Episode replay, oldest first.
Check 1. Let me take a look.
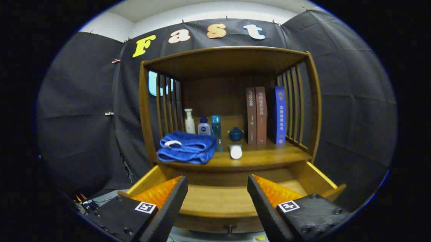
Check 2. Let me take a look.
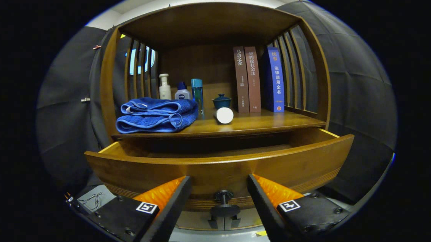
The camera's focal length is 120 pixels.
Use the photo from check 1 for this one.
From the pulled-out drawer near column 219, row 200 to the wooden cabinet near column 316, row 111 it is 43.7 cm.
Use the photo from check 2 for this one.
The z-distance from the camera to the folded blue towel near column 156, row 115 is 24.7 cm.
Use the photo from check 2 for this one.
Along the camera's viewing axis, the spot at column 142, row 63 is 37.5 cm out.
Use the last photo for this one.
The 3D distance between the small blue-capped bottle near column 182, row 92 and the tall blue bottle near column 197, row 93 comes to 6.8 cm.
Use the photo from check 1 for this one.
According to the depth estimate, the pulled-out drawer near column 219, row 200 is 31.8 cm from the camera.
